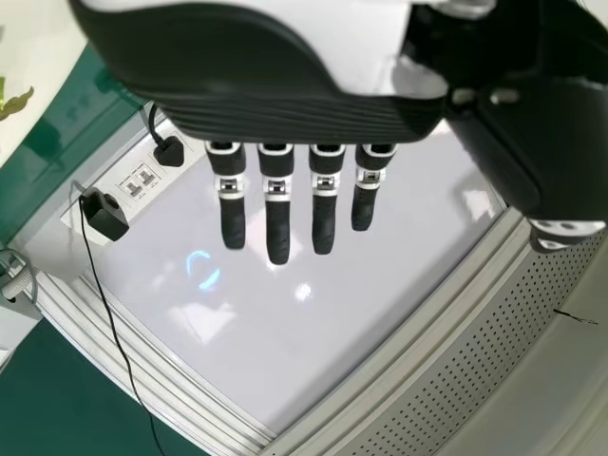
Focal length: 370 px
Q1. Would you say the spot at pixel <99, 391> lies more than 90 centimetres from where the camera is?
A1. No.

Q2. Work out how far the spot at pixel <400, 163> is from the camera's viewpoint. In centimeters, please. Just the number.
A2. 63.0

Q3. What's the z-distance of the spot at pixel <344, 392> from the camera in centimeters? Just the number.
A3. 64.0

